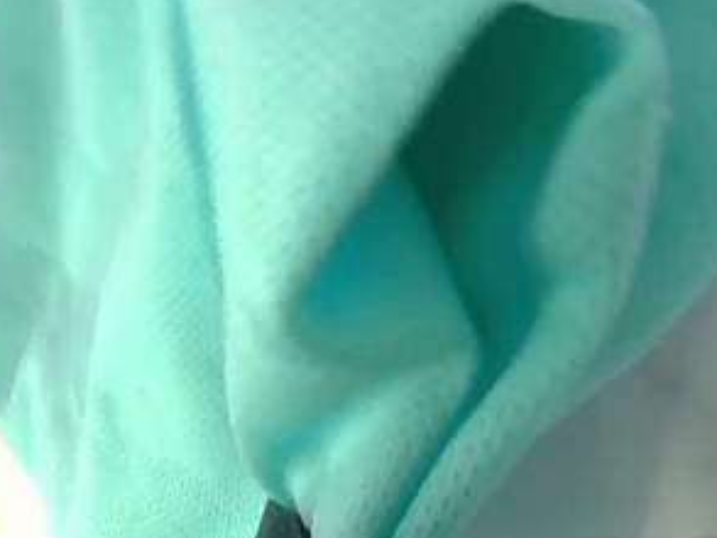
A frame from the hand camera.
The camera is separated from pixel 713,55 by 12.4 cm.
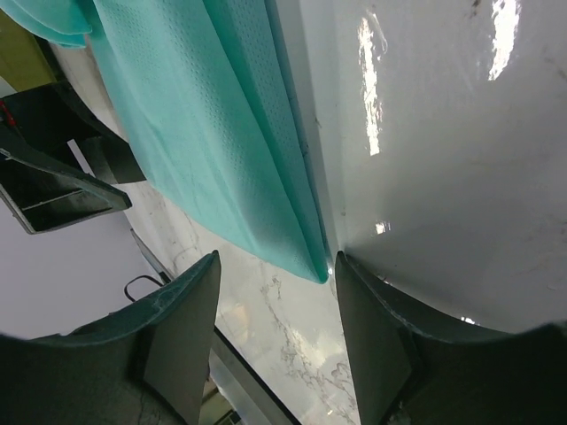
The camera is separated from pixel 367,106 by 10.0 cm.
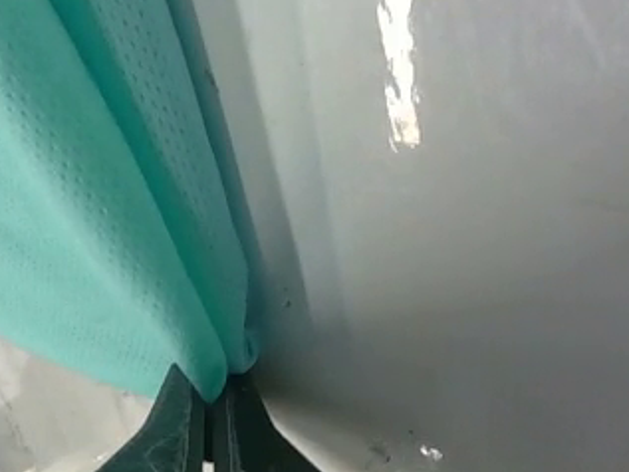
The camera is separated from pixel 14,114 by 11.3 cm.
